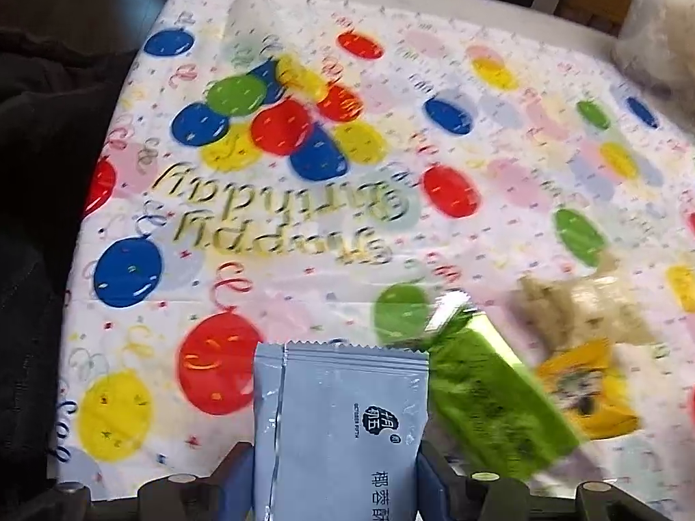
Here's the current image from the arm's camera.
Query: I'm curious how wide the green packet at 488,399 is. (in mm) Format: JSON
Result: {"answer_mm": 46}
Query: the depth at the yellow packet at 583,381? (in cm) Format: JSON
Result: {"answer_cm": 24.0}
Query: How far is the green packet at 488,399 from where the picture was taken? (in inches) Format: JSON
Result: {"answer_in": 8.6}
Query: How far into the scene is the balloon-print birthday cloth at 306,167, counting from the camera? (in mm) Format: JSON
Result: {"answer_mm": 315}
